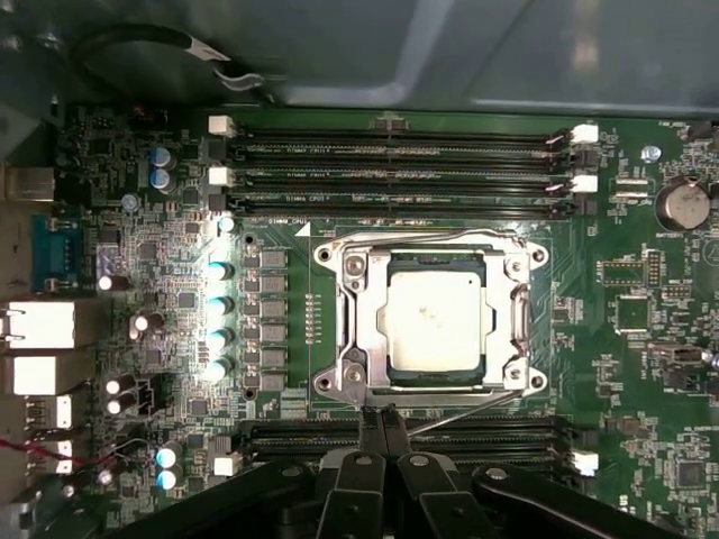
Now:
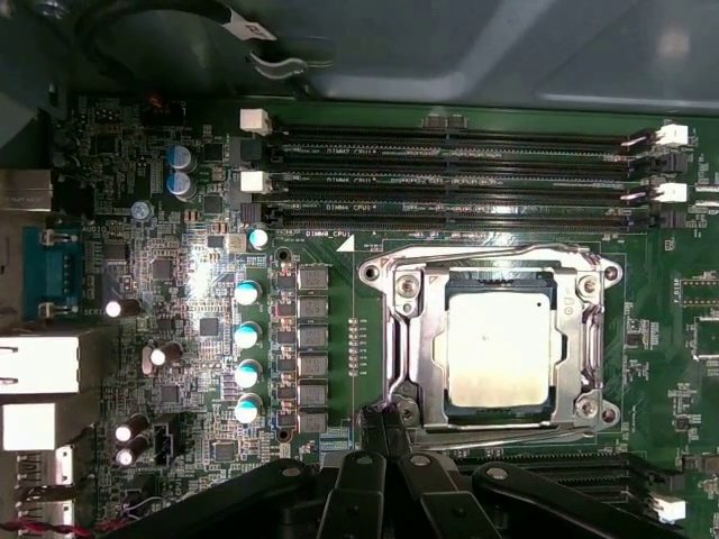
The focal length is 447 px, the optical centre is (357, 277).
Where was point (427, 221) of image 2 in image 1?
[373, 210]
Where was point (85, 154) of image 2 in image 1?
[84, 155]
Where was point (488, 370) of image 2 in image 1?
[425, 338]
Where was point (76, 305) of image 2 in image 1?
[76, 281]
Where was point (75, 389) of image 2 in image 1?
[71, 345]
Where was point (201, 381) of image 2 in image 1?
[180, 346]
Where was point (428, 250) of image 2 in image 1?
[374, 235]
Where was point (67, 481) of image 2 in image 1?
[67, 424]
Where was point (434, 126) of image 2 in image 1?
[379, 128]
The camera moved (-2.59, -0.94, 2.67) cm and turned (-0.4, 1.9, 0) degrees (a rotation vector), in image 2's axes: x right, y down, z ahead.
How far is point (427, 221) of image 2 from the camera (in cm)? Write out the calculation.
In image 1: (373, 210)
Lens distortion: small
With the camera's turn undone = (373, 210) rotated by (0.4, -1.9, 0) degrees = (358, 207)
Parallax in x = 358 - 427 = -69 px
Pixels from centre = 358 - 357 = 1 px
Depth = (focal length * move right - pixels from centre * move ahead) / parallax = (447 * (-2.59) - 1 * 2.67) / (-69) = (-1157.73 - 2.67) / (-69) = -1160.4 / (-69) = 16.8 cm
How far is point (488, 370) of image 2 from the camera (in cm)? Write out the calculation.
In image 1: (425, 338)
Lens distortion: small
With the camera's turn undone = (425, 338) rotated by (0.4, -1.9, 0) degrees = (410, 335)
Parallax in x = 410 - 488 = -78 px
Pixels from centre = 410 - 357 = 53 px
Depth = (focal length * move right - pixels from centre * move ahead) / parallax = (447 * (-2.59) - 53 * 2.67) / (-78) = (-1157.73 - 141.51) / (-78) = -1299.24 / (-78) = 16.7 cm
